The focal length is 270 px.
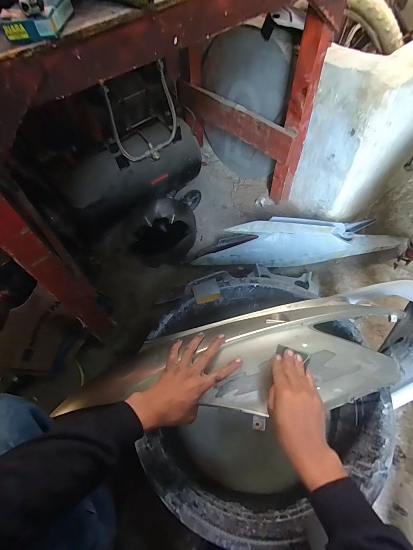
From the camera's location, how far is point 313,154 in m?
0.860

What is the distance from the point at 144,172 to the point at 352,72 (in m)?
0.587

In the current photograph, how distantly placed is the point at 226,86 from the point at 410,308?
2.915 ft

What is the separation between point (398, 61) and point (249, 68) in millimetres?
403

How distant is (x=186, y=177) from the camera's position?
38.00 inches

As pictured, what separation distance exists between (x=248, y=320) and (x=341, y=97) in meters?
0.615

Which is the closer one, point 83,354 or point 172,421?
point 172,421

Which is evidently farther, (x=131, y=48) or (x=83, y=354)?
(x=83, y=354)

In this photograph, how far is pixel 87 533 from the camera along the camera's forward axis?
456 mm

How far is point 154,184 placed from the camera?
0.894m

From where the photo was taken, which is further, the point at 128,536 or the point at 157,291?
the point at 157,291

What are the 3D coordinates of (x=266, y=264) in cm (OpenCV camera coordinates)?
(19.6, -3.2, 89.7)

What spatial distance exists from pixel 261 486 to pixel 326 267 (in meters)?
0.668

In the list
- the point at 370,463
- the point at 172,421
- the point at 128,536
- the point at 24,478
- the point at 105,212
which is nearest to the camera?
the point at 24,478

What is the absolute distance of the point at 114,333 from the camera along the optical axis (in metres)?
0.818

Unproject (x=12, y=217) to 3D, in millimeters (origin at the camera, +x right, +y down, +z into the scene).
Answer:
(-284, -84, 386)

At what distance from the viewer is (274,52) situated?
0.784 m

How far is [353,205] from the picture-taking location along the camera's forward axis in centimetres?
97.5

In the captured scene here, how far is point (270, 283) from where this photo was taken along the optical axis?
1.997 feet

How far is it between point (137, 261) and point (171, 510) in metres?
0.696

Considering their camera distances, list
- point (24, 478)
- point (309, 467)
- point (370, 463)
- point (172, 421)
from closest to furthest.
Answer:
point (24, 478) < point (309, 467) < point (172, 421) < point (370, 463)

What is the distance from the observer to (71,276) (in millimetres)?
530

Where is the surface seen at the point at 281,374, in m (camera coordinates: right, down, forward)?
(0.117, 0.158, 0.424)
